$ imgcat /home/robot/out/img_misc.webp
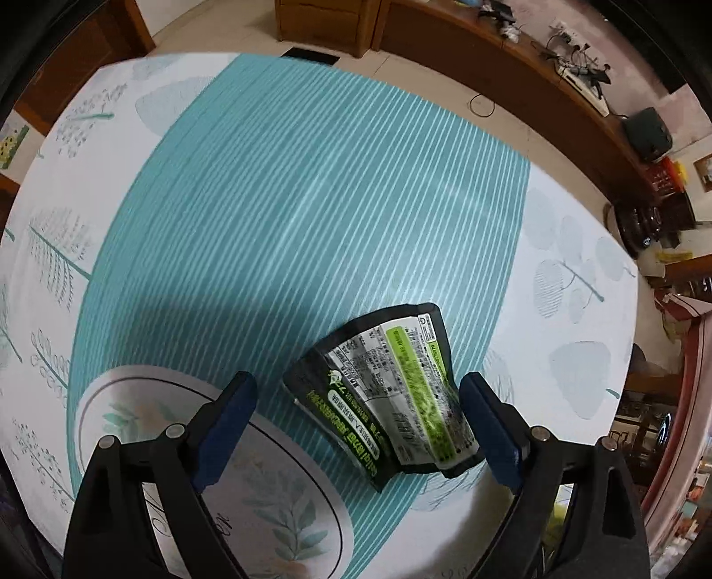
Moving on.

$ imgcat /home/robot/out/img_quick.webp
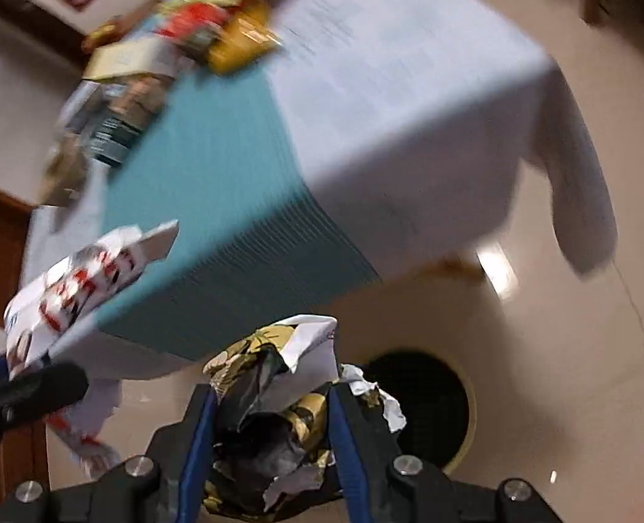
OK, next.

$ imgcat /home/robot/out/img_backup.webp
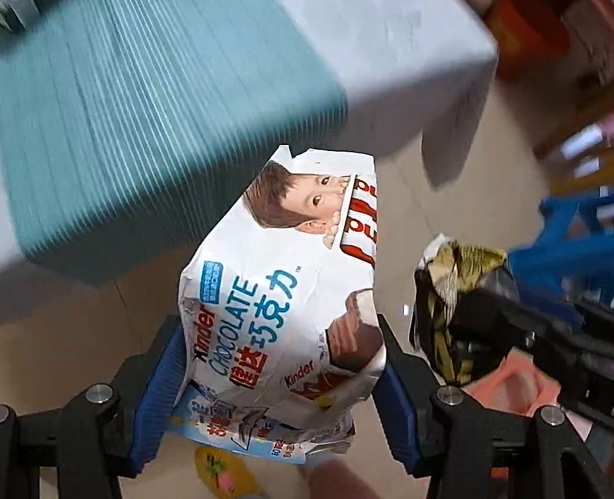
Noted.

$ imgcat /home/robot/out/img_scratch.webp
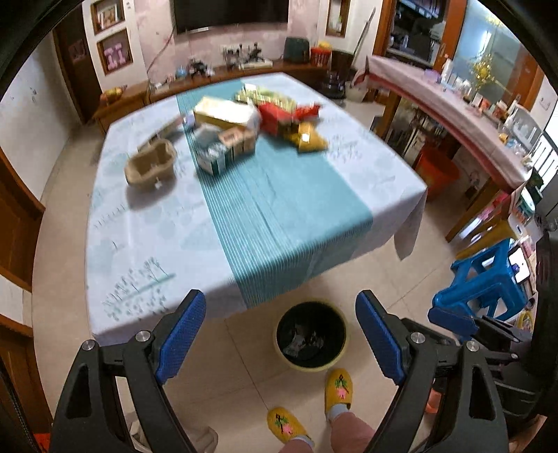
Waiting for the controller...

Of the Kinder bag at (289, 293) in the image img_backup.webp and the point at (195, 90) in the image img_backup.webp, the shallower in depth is the Kinder bag at (289, 293) in the image img_backup.webp.
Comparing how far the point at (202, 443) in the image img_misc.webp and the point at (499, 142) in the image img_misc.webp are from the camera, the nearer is the point at (202, 443) in the image img_misc.webp.
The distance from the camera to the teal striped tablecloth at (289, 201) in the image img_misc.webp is 12.6 cm.
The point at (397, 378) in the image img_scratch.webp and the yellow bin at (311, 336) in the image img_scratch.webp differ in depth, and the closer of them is the point at (397, 378) in the image img_scratch.webp.
